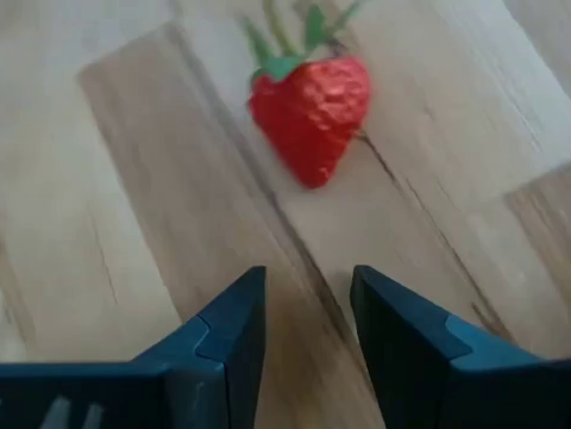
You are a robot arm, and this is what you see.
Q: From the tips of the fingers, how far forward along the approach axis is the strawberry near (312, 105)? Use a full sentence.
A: The fingertips would come level with the strawberry near (312, 105) after a forward move of 0.010 m.
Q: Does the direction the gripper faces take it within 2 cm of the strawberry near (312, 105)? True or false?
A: false
